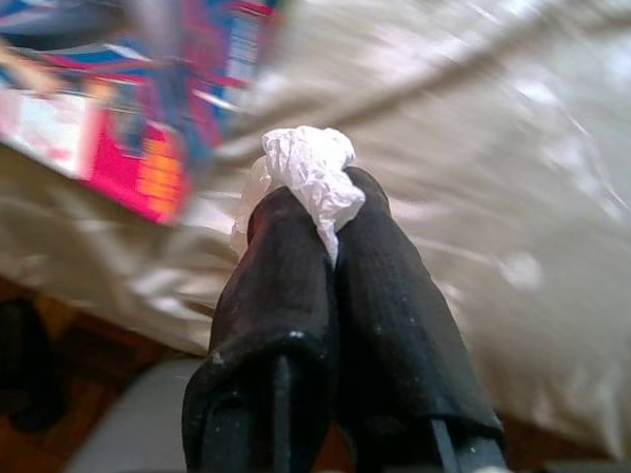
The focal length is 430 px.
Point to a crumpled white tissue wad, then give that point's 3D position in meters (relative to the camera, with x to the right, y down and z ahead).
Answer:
[306,171], at (-0.002, -0.011, 0.072)

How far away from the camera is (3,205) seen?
27.4cm

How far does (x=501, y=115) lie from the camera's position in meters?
0.273

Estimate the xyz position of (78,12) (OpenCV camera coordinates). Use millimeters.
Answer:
(-128, -121, 224)

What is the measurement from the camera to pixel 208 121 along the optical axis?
0.239 meters

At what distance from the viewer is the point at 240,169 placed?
0.248 m

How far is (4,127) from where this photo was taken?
0.227 meters

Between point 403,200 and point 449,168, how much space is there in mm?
36

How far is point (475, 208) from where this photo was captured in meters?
0.278

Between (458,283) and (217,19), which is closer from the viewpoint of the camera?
(217,19)

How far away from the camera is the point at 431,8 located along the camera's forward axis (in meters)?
0.259

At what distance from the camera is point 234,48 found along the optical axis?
0.776 ft

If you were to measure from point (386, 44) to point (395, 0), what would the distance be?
2.7 cm

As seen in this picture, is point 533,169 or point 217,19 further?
point 533,169

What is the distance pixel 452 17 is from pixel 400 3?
3.4cm

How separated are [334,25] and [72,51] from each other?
148 mm

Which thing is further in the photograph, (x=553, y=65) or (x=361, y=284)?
(x=553, y=65)

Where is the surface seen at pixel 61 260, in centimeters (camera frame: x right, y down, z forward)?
(-17.2, 1.7, 28.5)
